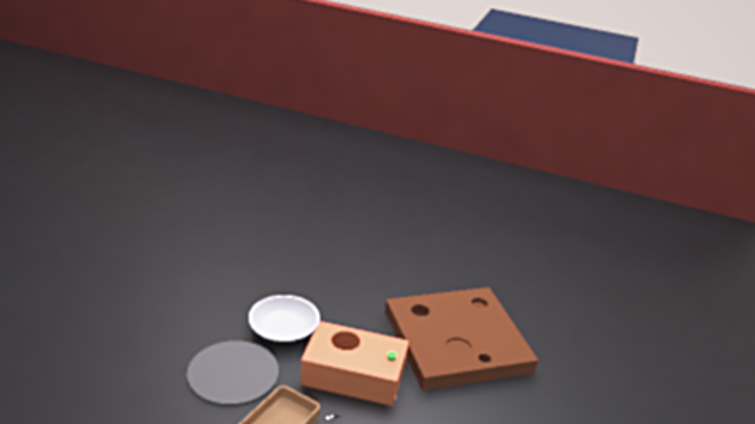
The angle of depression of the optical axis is 31 deg.
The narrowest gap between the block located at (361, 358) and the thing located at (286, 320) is 9 millimetres.
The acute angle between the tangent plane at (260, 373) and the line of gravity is 90 deg.
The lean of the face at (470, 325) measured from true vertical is 90 deg.
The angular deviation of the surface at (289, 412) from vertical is 89 deg.
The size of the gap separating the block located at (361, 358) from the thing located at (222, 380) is 28 millimetres.
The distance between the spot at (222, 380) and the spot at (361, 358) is 159 millimetres.
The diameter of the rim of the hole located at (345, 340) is 35 millimetres.
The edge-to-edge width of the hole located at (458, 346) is 32 millimetres.
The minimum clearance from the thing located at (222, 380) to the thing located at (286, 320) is 11 millimetres.
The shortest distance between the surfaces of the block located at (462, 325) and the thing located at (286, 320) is 92 millimetres.
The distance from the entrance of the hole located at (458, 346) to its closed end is 4 millimetres.
